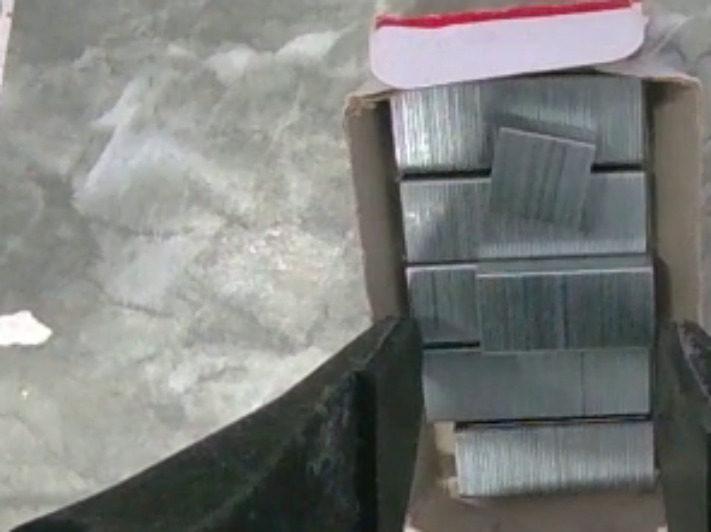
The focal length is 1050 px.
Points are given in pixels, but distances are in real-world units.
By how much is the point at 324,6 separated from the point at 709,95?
2.18 inches

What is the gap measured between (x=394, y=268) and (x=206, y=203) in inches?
1.15

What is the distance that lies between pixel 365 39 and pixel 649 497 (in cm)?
8.6

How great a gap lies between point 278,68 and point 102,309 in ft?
0.159

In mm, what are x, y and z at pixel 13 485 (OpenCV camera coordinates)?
(-55, 36, 189)

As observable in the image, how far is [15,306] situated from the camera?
0.576 ft

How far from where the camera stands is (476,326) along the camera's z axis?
0.513 feet

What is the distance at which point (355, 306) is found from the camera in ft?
0.540

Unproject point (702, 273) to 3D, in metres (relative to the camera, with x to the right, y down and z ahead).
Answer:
(0.052, 0.001, 0.152)

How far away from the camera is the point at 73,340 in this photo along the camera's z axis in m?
0.176

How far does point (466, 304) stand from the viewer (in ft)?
0.509

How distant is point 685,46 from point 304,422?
0.075 meters

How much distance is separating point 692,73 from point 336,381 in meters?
0.066

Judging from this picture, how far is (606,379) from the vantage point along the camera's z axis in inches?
6.14

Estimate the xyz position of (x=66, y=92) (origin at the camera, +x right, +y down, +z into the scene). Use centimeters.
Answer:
(-4.0, -2.5, 16.0)

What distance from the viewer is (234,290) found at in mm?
167

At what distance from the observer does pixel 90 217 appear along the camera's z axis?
167 mm

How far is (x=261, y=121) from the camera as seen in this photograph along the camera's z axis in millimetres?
156
